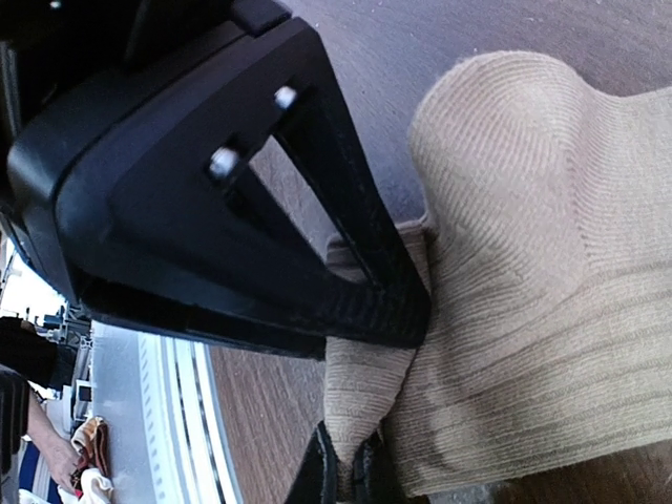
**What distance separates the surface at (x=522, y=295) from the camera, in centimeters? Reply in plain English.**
Seen from the camera, the surface at (x=522, y=295) lies at a depth of 6.9 centimeters.

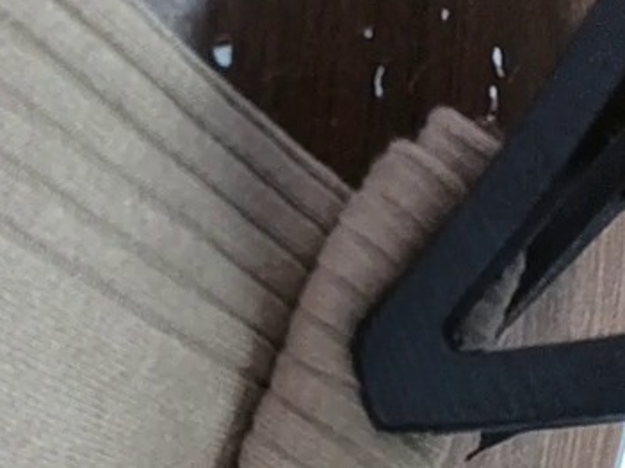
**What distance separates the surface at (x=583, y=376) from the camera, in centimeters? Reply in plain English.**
Seen from the camera, the surface at (x=583, y=376) lies at a depth of 6.4 centimeters.

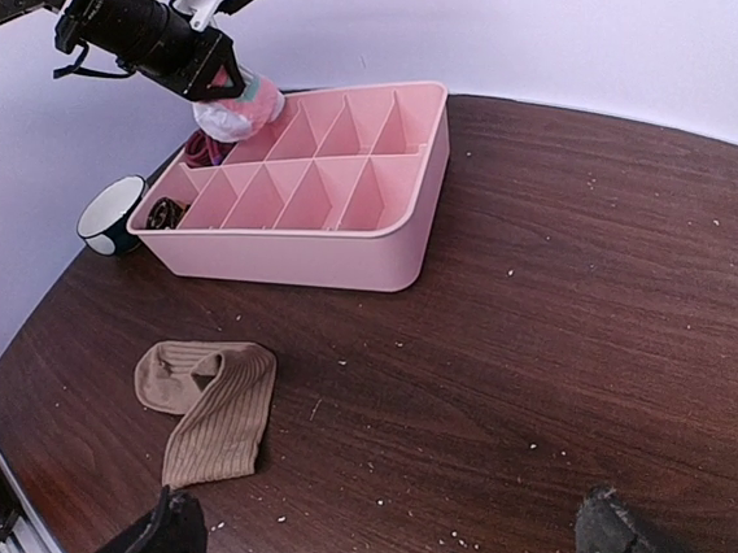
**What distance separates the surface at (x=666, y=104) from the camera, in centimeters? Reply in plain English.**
Seen from the camera, the surface at (x=666, y=104) lies at a depth of 43.8 centimeters.

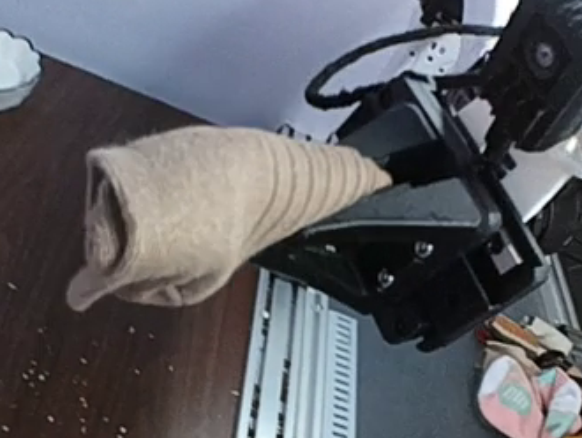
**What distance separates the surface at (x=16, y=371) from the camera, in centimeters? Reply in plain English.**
Seen from the camera, the surface at (x=16, y=371) lies at a depth of 48.2 centimeters.

